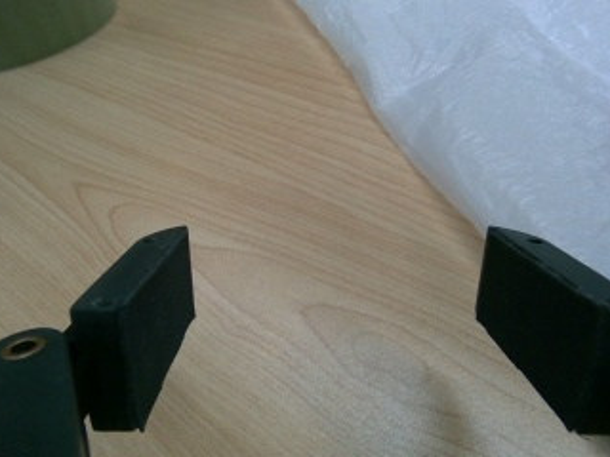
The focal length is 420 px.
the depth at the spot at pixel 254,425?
11.7 cm
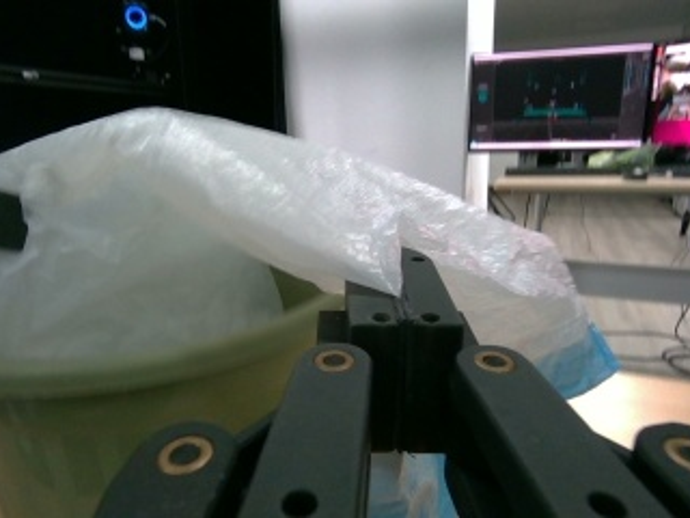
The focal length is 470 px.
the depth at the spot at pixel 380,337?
8.3 cm
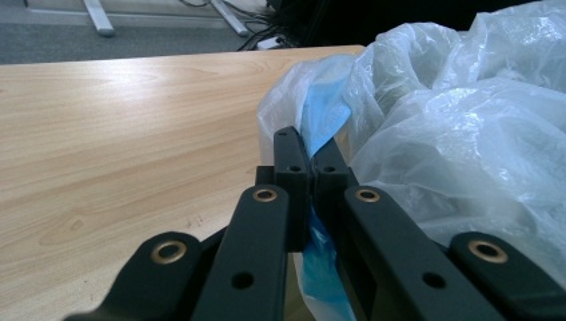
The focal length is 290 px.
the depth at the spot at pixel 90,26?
134.6 cm
